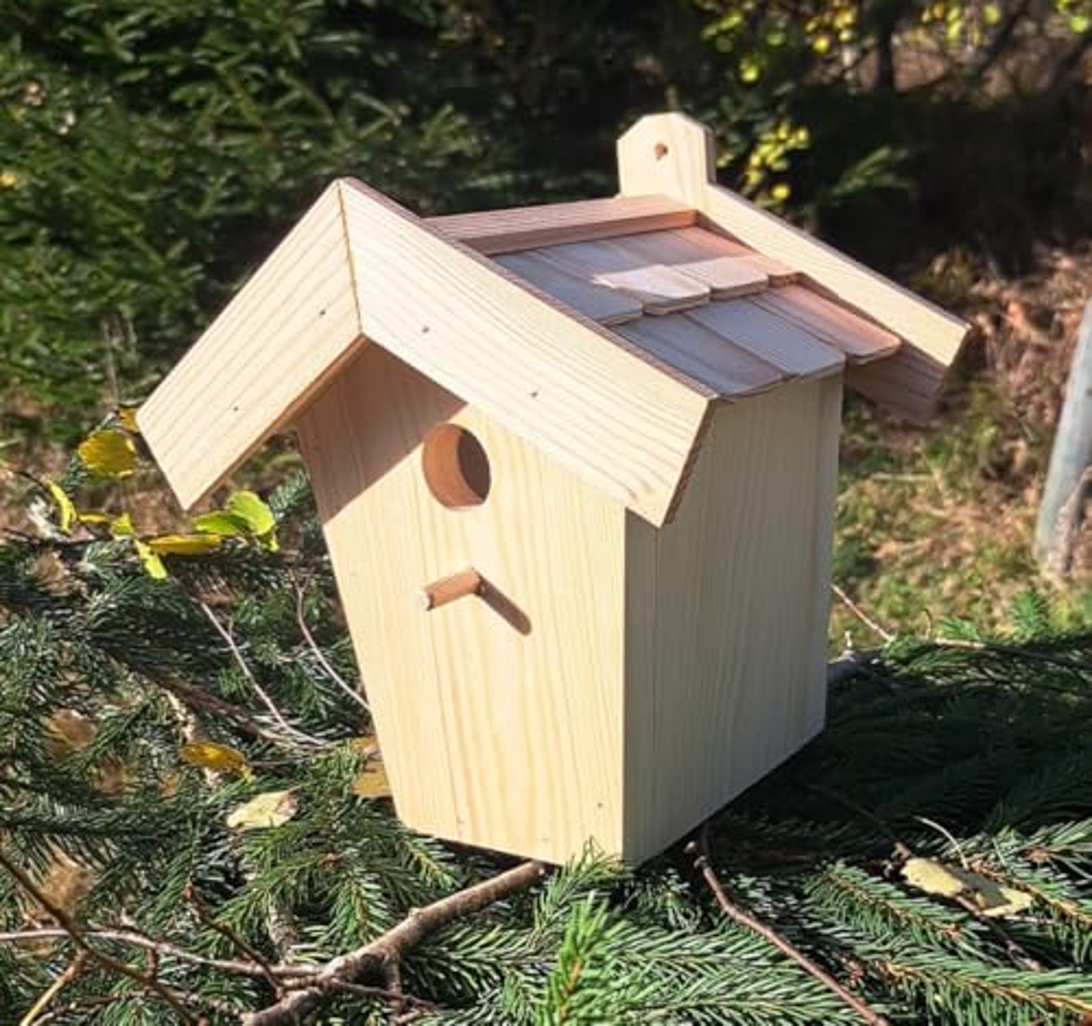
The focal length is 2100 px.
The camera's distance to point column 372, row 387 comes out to 88 cm.
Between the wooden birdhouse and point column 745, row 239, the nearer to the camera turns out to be the wooden birdhouse.
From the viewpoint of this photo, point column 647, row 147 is 101 cm away.
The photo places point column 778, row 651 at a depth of 97 cm.
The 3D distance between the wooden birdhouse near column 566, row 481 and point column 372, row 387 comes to 10 cm.
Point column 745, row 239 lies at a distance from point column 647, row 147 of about 7 cm.
